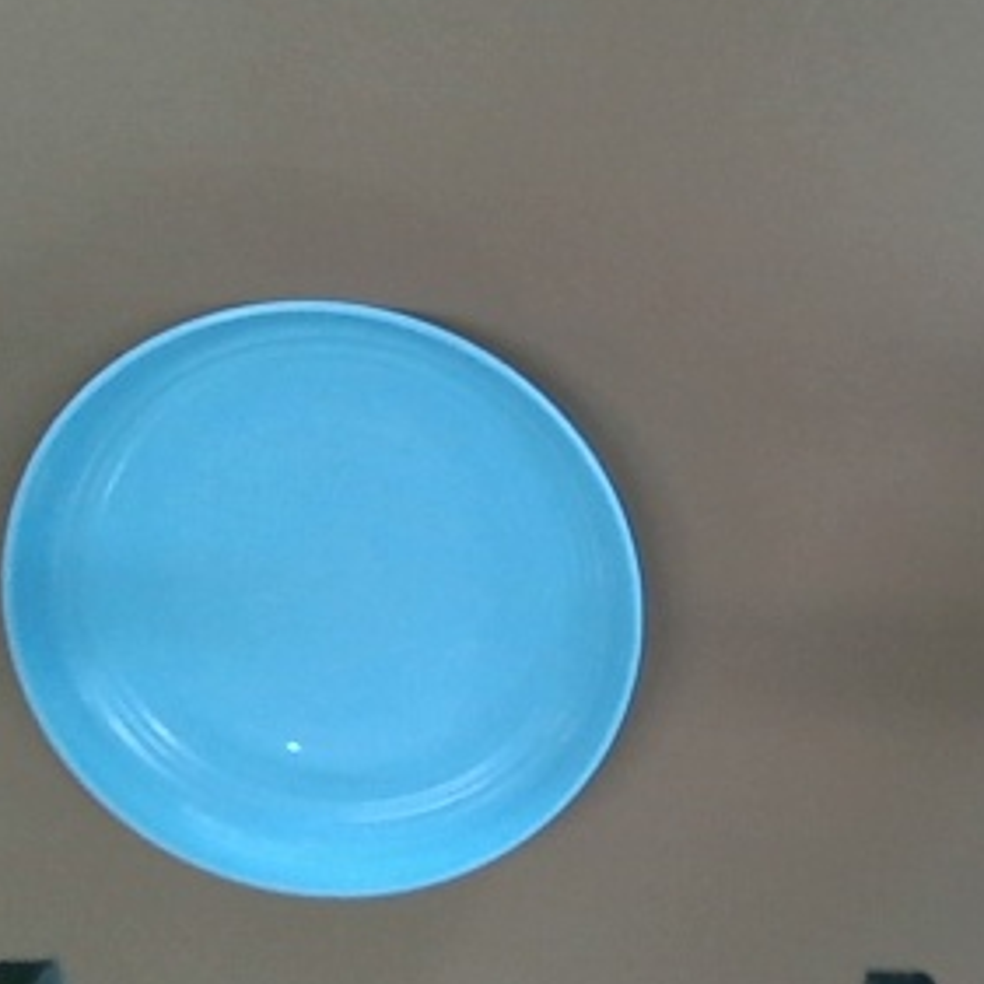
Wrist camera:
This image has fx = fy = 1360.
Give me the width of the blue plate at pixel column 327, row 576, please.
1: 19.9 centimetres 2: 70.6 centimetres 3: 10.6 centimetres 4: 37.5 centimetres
1: 19.9 centimetres
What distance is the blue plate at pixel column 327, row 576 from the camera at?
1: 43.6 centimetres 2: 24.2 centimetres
1: 43.6 centimetres
